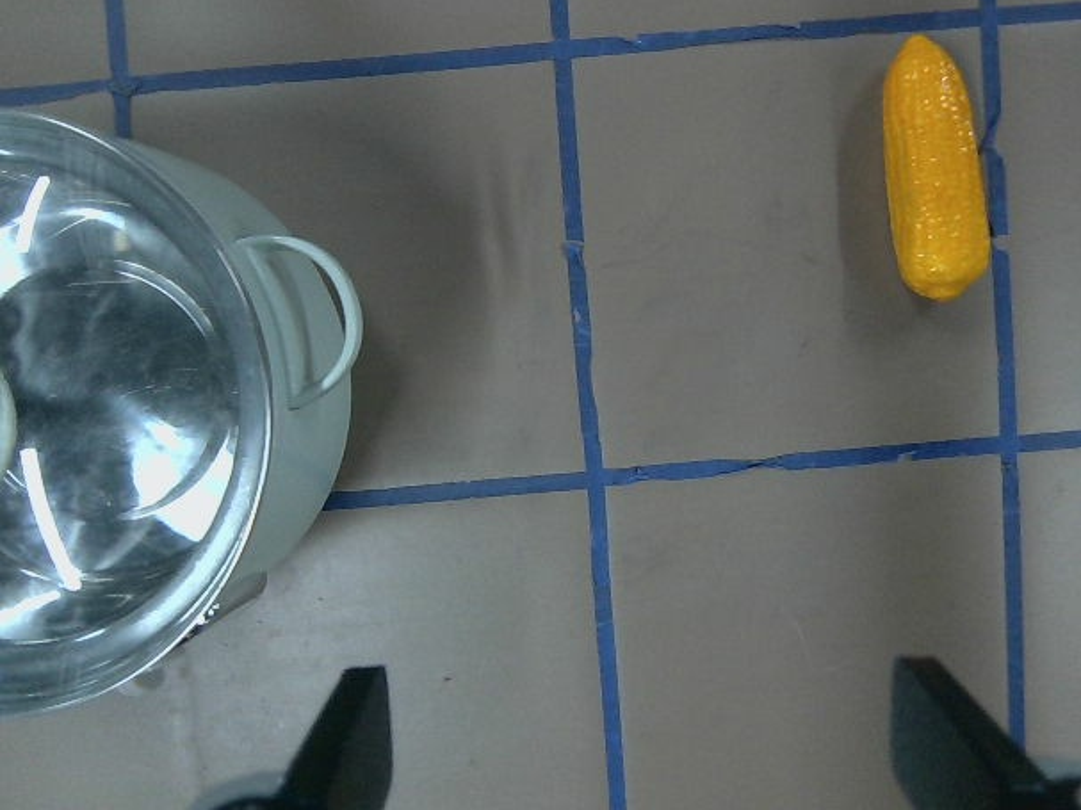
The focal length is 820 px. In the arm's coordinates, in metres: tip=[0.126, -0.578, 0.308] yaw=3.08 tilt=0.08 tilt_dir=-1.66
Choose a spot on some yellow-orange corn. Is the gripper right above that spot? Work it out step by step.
Yellow-orange corn: at (935, 194)
Where the gripper would land: (596, 478)
Gap right in the picture: about 0.176 m
Gap up in the picture: about 0.150 m
Picture right, in the arm's axes = (cos(yaw), sin(yaw)) = (cos(3.08), sin(3.08)) = (-0.998, 0.062)
Picture up, in the arm's axes = (-sin(yaw), cos(yaw)) = (-0.062, -0.998)
Move = gap right * picture right + gap up * picture up = 0.176 * (-0.998, 0.062) + 0.150 * (-0.062, -0.998) = (-0.185, -0.139) m
Target = tip + move = (0.126, -0.578) + (-0.185, -0.139) = (-0.059, -0.717) m
Length of the move = sqrt((-0.185)^2 + (-0.139)^2) = 0.231 m
Lined up (within 0.02 m)? 0.231 >= 0.02, so no
